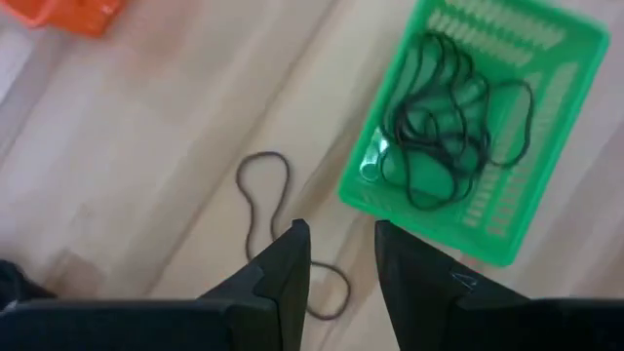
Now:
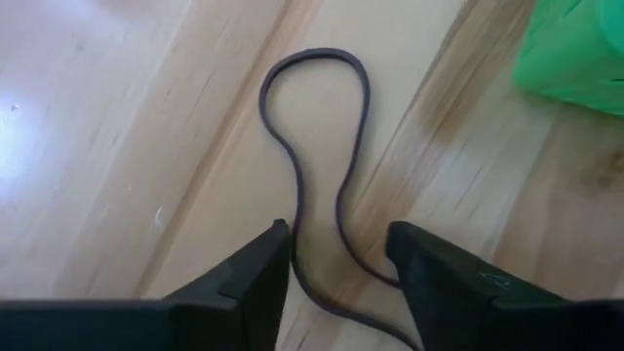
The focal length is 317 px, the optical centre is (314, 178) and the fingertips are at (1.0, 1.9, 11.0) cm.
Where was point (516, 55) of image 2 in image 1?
[345, 170]
